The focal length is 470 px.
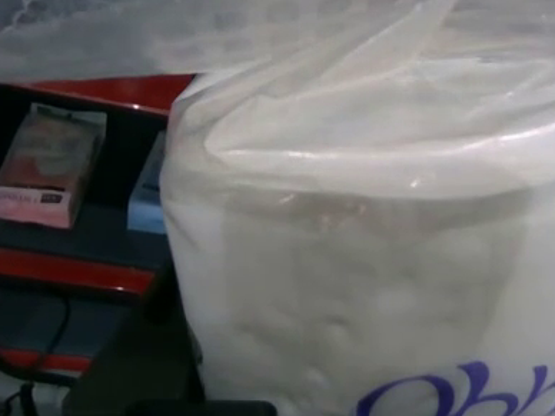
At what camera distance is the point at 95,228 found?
0.768 meters

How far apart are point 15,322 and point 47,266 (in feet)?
1.312

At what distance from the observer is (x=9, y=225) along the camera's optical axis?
0.754 meters

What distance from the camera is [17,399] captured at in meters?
1.047

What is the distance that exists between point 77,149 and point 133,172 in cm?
8.9

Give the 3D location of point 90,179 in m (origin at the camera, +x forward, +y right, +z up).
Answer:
(0.802, -0.297, 0.047)

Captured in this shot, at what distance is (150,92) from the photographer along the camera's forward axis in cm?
35.5

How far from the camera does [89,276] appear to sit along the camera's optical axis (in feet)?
2.469

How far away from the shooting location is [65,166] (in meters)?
0.775

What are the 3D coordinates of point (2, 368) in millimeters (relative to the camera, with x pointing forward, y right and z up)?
(1044, -555, -328)

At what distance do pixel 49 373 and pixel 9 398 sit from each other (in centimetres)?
8.4

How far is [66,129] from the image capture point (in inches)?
31.81

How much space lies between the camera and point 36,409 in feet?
3.415

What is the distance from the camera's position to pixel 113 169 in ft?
2.680

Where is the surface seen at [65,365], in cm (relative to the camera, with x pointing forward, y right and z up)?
(105.4, -43.9, -33.1)
